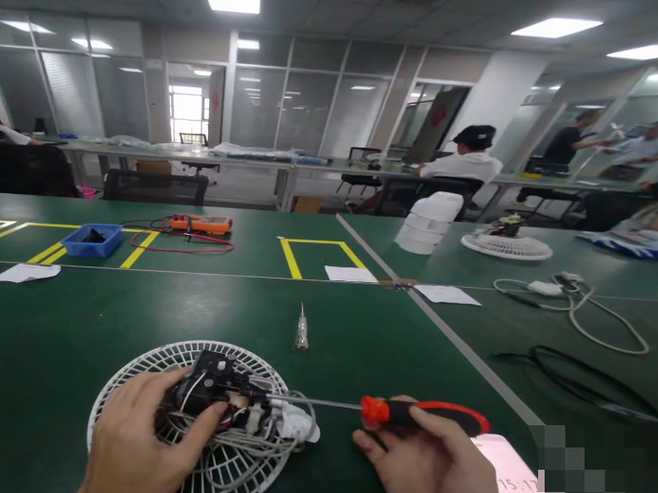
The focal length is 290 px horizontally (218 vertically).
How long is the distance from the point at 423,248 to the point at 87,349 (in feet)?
2.838

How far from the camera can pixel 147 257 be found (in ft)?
1.987

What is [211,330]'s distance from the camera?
42.4 centimetres

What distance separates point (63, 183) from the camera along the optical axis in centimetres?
143.4

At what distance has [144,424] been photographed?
186 millimetres

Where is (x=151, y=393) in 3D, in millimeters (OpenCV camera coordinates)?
(-142, 161, 203)

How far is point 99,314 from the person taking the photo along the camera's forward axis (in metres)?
0.393

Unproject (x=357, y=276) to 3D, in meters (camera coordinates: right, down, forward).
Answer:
(0.055, 0.094, 0.719)

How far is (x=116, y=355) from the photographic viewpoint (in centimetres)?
33.4

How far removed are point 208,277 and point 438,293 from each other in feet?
1.639

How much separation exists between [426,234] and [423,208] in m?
0.098

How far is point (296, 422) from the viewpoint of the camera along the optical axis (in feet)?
0.847

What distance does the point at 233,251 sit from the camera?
0.740m

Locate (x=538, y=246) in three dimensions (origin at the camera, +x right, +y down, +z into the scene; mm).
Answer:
(576, 6, 1073)

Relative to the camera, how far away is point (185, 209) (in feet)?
3.684

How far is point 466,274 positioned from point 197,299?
27.26 inches
